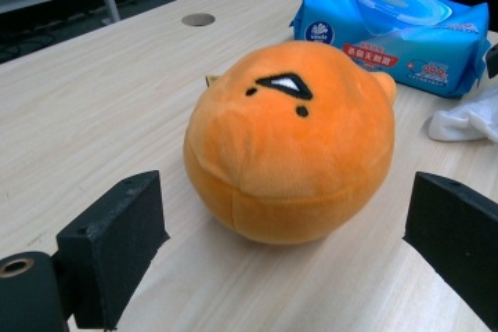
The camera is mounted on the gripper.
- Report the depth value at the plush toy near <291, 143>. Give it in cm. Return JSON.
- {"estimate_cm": 13}
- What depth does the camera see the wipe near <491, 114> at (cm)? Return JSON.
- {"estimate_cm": 26}
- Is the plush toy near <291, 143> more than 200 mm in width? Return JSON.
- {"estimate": false}
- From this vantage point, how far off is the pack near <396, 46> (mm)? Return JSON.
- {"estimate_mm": 304}
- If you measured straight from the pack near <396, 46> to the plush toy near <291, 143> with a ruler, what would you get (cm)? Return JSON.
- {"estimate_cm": 25}
